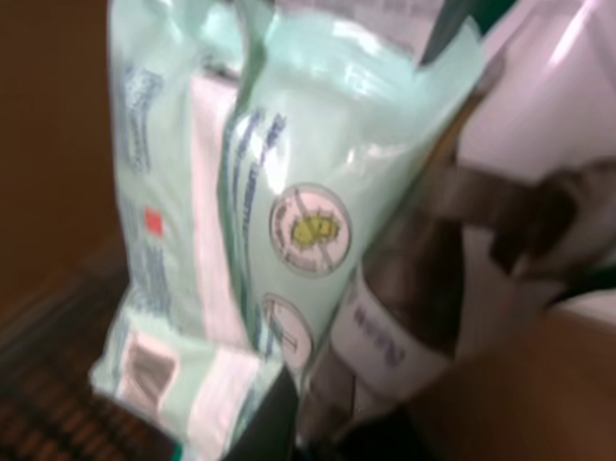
Relative to the camera, pixel 77,401 sits at a depth of forty-four centimetres.
When pixel 449,384 and pixel 42,0 are compared by distance to the camera, the closer is pixel 42,0.
The camera is separated from pixel 18,339 by forty-four centimetres.
The picture puts pixel 68,160 at a depth of fifty-seven centimetres.
Measured from the camera, pixel 64,156 is fifty-six centimetres away.
